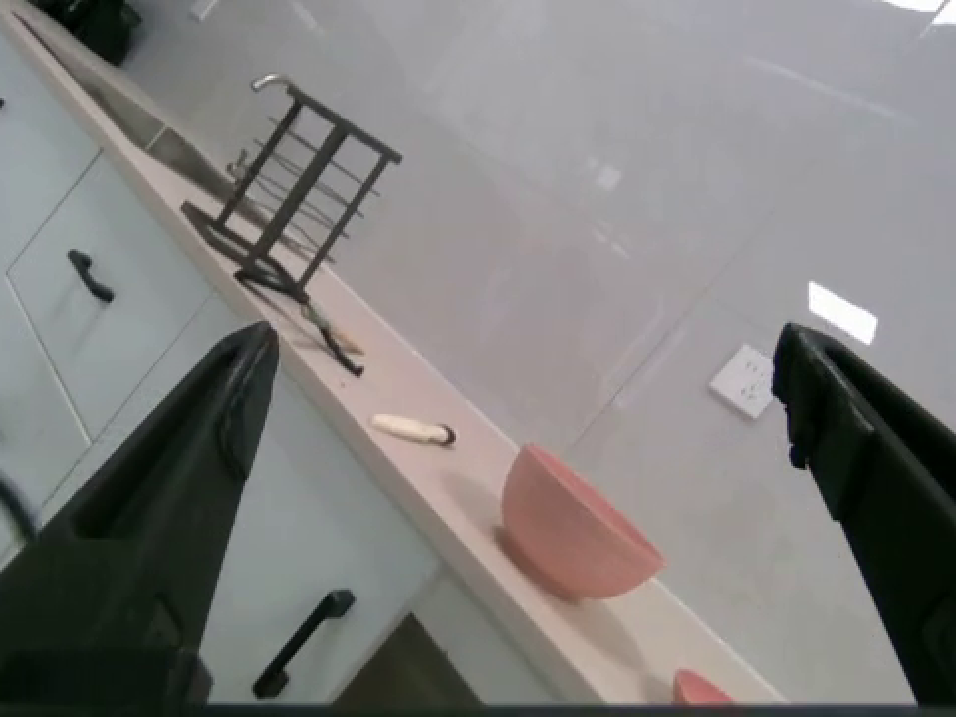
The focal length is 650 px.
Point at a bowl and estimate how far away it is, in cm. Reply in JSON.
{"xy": [574, 544], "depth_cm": 45.6}
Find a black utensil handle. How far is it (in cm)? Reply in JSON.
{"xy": [78, 257], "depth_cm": 79.6}
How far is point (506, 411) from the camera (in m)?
1.10
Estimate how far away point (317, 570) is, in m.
0.50
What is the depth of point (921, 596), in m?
0.08
